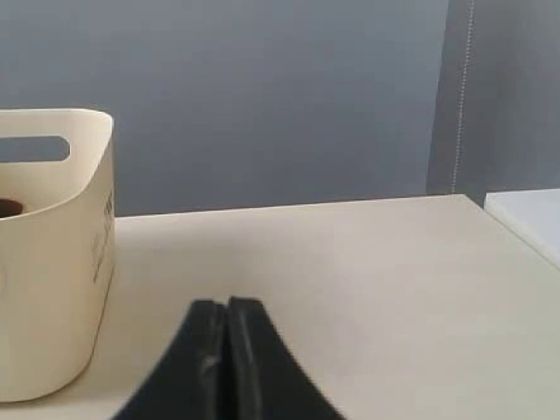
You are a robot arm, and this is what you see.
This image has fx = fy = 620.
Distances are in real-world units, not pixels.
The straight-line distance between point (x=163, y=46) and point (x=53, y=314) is 55.7 centimetres.
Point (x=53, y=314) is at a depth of 39.8 centimetres.
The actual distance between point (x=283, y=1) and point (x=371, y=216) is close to 36.4 centimetres.
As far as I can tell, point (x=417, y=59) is 94.4 centimetres from the camera.
